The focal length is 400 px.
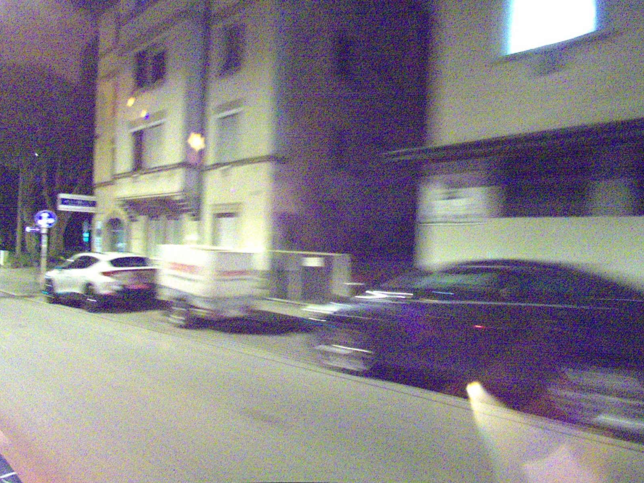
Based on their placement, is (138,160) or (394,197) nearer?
(138,160)

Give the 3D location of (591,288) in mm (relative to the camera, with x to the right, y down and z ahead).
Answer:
(2379, 405, 3750)

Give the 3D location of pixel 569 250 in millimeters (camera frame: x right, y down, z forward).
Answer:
(4154, 156, 7099)

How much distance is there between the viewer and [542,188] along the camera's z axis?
1270 cm

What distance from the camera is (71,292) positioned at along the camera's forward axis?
10281 millimetres

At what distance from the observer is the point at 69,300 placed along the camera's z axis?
10305 millimetres

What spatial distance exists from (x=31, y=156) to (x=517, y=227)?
997 inches

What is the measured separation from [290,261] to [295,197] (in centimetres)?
197

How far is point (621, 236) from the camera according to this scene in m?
6.70

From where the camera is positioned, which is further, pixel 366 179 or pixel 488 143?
pixel 366 179

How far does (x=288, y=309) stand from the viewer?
10926mm

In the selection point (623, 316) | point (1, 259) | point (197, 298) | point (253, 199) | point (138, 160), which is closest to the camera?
point (623, 316)

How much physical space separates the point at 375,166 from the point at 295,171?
5003 millimetres

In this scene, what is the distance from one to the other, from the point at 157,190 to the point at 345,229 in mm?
6908

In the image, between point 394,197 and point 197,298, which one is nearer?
point 197,298

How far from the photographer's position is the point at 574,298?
3.83m

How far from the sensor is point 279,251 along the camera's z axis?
39.4ft

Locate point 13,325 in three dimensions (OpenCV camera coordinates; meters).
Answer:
(-6.65, 1.75, 8.20)

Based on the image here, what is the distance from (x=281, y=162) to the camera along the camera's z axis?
11.9 meters

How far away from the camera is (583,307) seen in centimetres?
379

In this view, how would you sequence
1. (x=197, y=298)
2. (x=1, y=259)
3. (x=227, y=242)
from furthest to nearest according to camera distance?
(x=1, y=259) > (x=227, y=242) > (x=197, y=298)

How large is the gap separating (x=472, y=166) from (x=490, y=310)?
460 cm

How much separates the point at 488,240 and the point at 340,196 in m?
6.74
